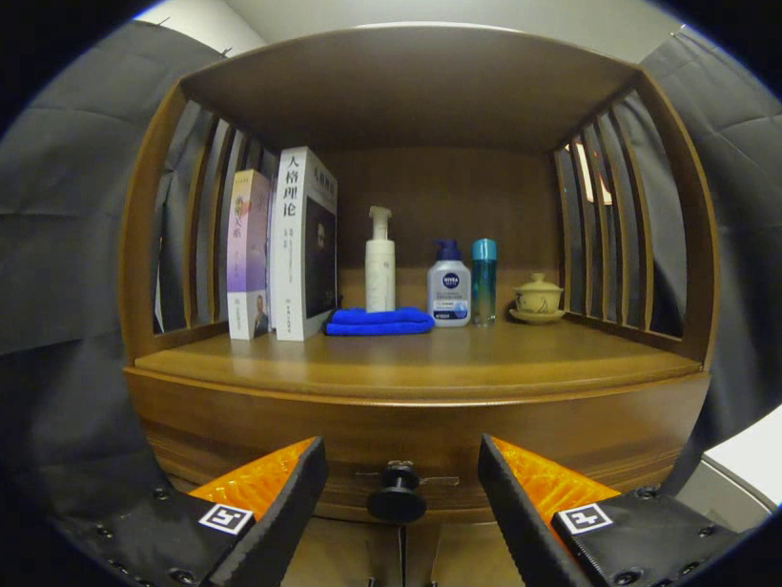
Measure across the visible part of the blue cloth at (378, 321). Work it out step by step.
Physical size: about 13.0 cm
Edge pixels: (327, 323), (433, 320)
Size in the image = sqrt((433 - 327)^2 + (323 - 320)^2) = 106 px
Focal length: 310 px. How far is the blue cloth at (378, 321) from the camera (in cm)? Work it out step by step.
Depth = focal length * physical size / size in the image = 310 * 13.0 / 106 = 38.0 cm
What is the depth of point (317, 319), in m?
0.383
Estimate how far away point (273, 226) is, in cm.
34.9
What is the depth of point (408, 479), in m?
0.171
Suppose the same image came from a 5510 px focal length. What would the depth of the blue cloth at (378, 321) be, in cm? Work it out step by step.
Depth = focal length * physical size / size in the image = 5510 * 13.0 / 106 = 675.8 cm
